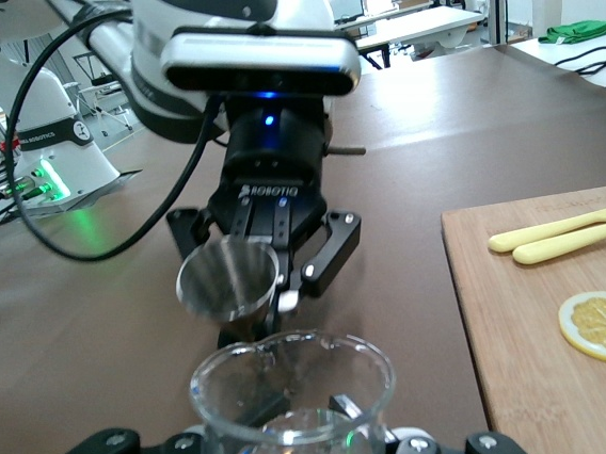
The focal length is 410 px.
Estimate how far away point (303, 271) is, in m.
0.236
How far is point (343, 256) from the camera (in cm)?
25.1
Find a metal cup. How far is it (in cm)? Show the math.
Location: (227, 276)
Edges: (186, 259), (270, 300)
Span in pixels = sqrt((270 - 186)^2 + (300 - 259)^2) = 93 px
Actual span: about 4.3 cm
Depth = focal length * actual span / span in pixels = 410 * 4.3 / 93 = 19.0 cm
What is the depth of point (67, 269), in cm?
55.6
